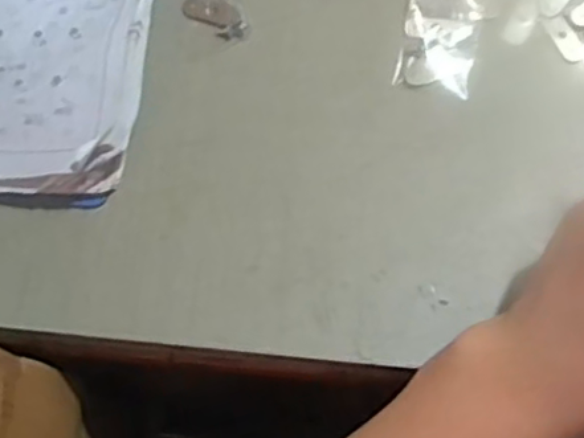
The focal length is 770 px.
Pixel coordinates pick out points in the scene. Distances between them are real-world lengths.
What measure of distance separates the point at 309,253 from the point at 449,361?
0.088m

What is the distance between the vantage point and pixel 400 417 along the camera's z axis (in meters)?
0.318

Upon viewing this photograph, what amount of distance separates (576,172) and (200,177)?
183mm

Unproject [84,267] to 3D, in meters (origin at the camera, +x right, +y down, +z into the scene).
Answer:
(-0.096, 0.023, 0.368)

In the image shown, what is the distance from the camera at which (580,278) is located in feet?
0.930

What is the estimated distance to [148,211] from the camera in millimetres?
377

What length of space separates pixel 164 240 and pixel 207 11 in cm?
12.8

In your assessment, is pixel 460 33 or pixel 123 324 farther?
pixel 460 33

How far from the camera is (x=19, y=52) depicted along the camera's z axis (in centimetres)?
39.7

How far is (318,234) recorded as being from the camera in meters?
0.368

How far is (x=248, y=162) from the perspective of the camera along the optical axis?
1.255 feet

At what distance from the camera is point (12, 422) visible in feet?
1.131

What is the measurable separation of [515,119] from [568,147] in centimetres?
3.0

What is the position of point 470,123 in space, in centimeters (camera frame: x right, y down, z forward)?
(9.0, -4.8, 38.3)

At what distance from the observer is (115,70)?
377mm

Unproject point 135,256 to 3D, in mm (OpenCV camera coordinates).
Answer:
(-72, 17, 369)

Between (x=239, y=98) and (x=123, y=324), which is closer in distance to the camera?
(x=123, y=324)

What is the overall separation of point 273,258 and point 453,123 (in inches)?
4.46

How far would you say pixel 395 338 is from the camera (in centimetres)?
34.2

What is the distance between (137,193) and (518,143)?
188mm

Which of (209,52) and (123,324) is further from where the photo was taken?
(209,52)
